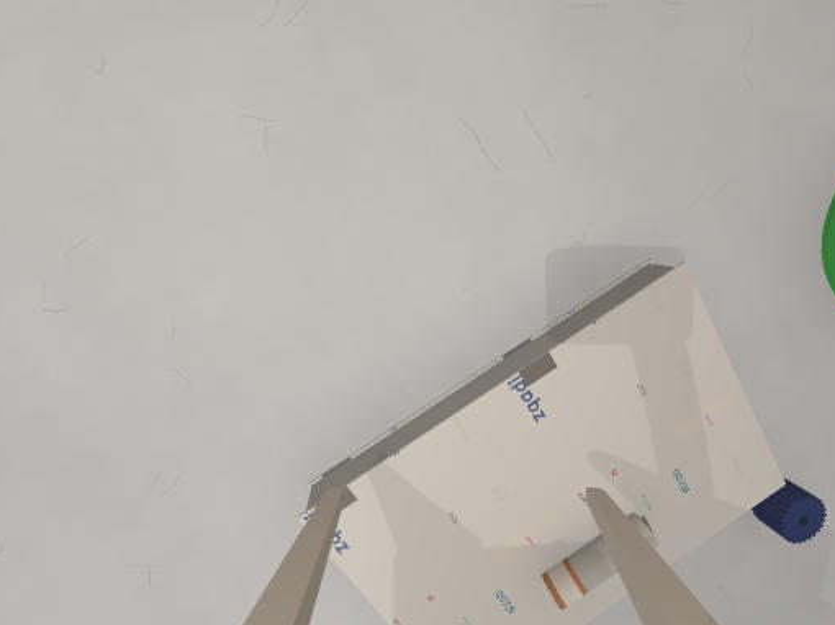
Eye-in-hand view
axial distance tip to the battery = 3 cm
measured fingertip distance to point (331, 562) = 10 cm
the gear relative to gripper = right by 17 cm, down by 6 cm and forward by 6 cm
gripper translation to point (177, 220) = left by 11 cm, up by 8 cm and forward by 5 cm
